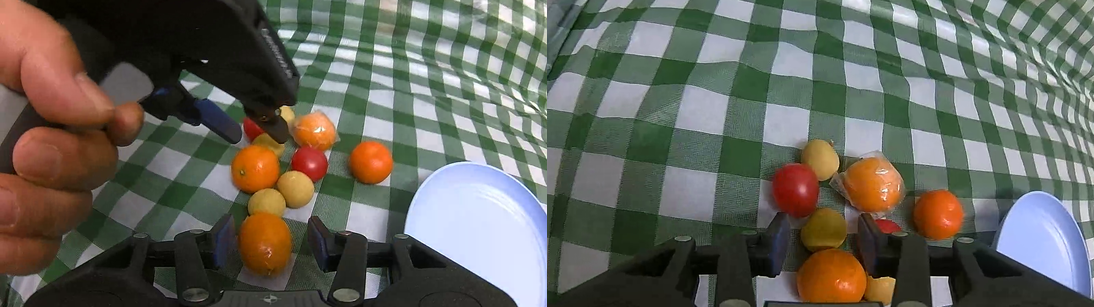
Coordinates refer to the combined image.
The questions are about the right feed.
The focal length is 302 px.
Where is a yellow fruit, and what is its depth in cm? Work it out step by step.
Location: (823, 229)
Edge pixels: (800, 233), (847, 225)
Size in the image = sqrt((847 - 800)**2 + (233 - 225)**2) = 48 px
True size ~ 2.8 cm
Depth = focal length * true size / size in the image = 302 * 2.8 / 48 = 17.6 cm
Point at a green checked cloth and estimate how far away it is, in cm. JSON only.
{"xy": [874, 47], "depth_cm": 28.1}
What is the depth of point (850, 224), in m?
0.20
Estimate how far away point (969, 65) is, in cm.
32.8
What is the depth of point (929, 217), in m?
0.20
